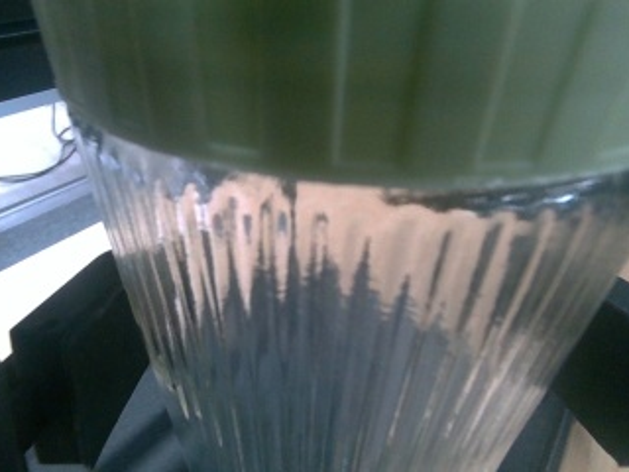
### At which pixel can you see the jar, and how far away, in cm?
(352, 325), 5.1 cm

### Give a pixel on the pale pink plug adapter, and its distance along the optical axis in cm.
not visible

